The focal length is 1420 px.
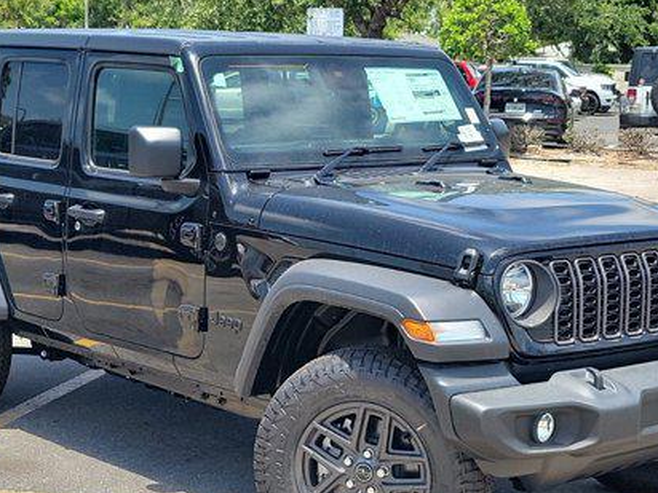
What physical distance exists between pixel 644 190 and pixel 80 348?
14.2 m

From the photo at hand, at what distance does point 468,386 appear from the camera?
14.4ft

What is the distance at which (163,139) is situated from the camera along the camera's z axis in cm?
524

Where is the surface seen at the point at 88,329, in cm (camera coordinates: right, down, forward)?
(-102, 35, 601)

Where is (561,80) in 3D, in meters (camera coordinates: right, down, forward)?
(4.51, -3.22, 27.67)

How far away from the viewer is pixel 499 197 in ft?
17.1

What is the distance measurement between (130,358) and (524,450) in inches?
80.5

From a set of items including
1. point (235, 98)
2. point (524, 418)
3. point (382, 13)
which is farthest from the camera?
point (382, 13)

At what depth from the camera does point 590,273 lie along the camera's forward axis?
15.5ft

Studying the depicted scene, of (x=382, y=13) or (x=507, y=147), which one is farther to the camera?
(x=382, y=13)

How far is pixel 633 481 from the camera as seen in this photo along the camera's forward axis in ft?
19.1

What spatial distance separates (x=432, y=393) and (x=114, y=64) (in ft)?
7.58

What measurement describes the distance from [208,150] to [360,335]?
95 centimetres

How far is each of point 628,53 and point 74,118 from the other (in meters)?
58.1

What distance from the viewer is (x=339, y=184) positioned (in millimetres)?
5435

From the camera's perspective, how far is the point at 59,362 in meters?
8.28

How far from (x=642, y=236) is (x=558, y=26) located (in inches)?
1112

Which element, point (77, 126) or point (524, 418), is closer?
point (524, 418)

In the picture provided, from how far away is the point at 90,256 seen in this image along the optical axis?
5.92 meters

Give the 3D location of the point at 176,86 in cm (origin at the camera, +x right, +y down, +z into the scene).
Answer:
(-61, -64, 566)

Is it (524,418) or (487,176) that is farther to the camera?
(487,176)

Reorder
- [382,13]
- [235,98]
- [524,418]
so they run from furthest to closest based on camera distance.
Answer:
1. [382,13]
2. [235,98]
3. [524,418]

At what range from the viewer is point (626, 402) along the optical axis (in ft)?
14.7
